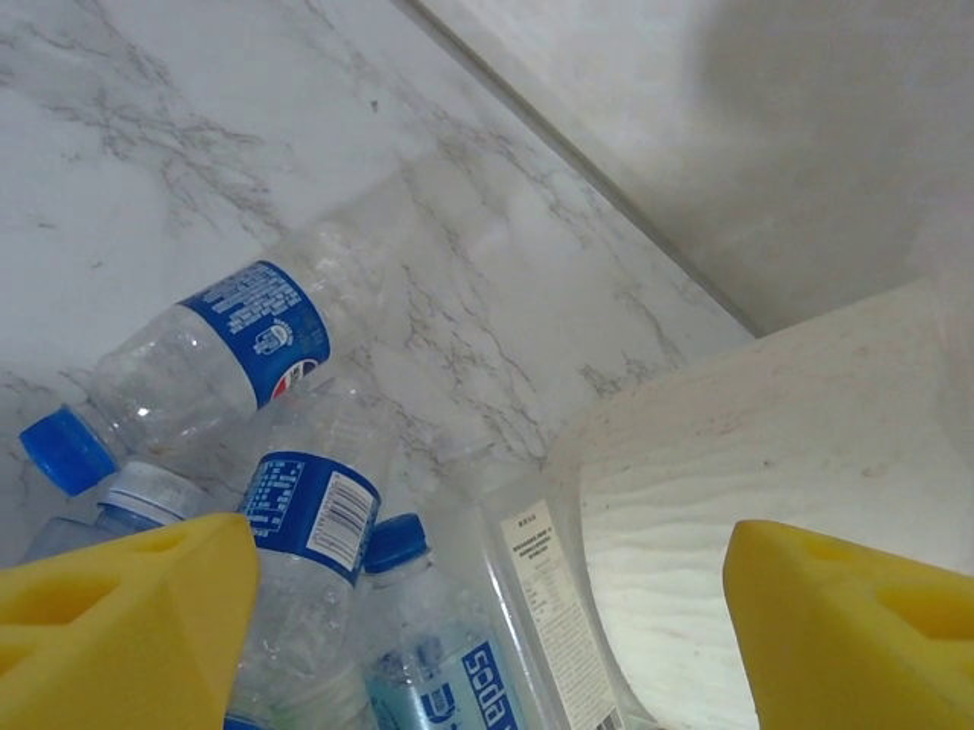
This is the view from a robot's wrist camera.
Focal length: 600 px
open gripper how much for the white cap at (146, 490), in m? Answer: 0.018 metres
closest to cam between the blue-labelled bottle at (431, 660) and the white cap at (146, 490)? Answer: the white cap
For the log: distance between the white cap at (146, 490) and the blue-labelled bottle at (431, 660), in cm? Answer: 13.8 centimetres
